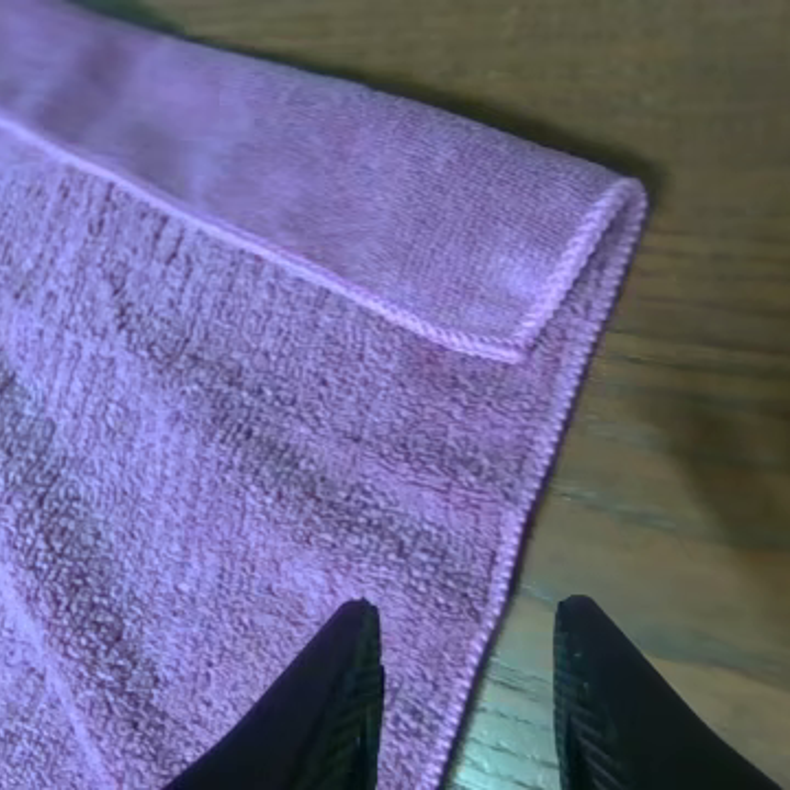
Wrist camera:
[INFO] alignment offset from the gripper axis to the purple cloth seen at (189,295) (cm; count right and down as positive): (-8, -1)
[INFO] forward gap from the fingertips along the gripper's pointing direction to the purple cloth (cm): 13
